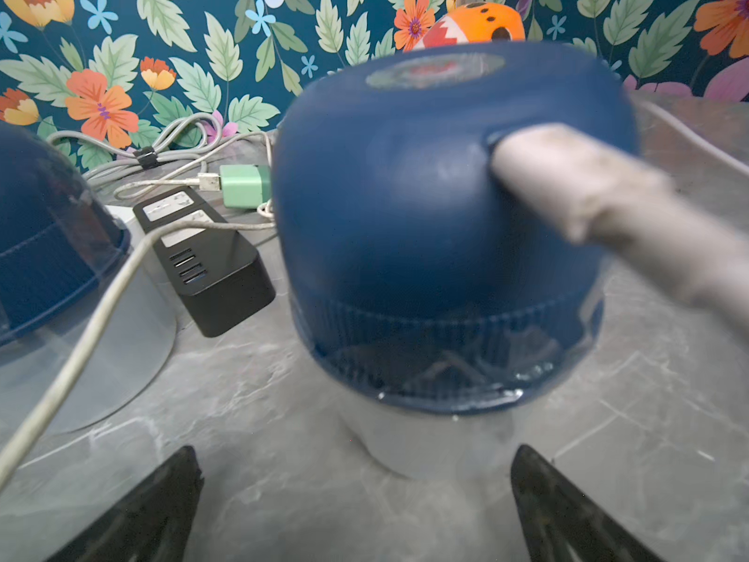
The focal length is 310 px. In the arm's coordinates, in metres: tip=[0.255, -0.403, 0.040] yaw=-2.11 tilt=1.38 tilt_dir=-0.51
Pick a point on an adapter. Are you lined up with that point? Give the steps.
Adapter: at (211, 262)
Spot straight below the gripper: (371, 498)
Offset right in the picture ≈ -0.087 m
Offset up in the picture ≈ 0.108 m
Picture right, in the arm's axes = (cos(yaw), sin(yaw)) = (cos(-2.11), sin(-2.11)) = (-0.513, -0.858)
Picture up, in the arm's axes = (-sin(yaw), cos(yaw)) = (0.858, -0.513)
Move = offset right × picture right + offset up × picture up = -0.087 × (-0.513, -0.858) + 0.108 × (0.858, -0.513) = (0.137, 0.019) m
Goal = tip + move = (0.255, -0.403) + (0.137, 0.019) = (0.392, -0.384) m
Length of the move = √(0.137² + 0.019²) = 0.138 m
Lined up (within 0.02 m)? 0.138 ≥ 0.02, so no
